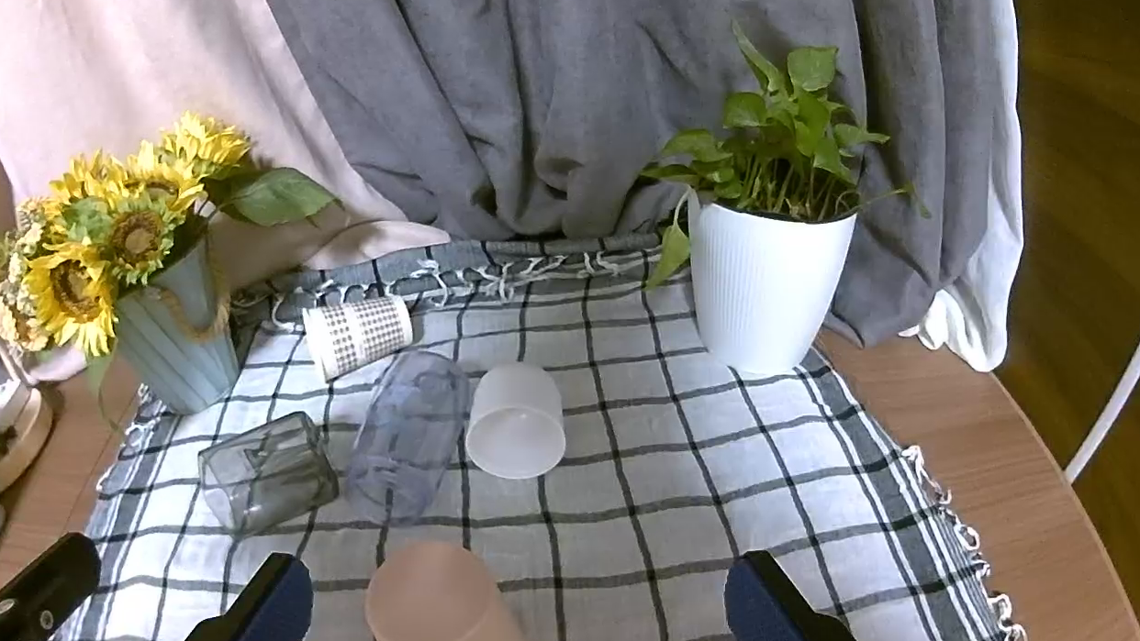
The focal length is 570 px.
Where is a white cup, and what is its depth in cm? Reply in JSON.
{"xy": [516, 421], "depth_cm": 38.5}
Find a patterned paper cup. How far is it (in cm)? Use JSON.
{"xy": [357, 329], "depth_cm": 50.2}
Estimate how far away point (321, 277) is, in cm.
60.3
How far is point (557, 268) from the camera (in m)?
0.590
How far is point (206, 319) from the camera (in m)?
0.470
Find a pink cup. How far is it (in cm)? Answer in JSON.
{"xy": [449, 636], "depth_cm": 22.2}
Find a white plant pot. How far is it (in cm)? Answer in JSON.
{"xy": [766, 288], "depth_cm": 39.9}
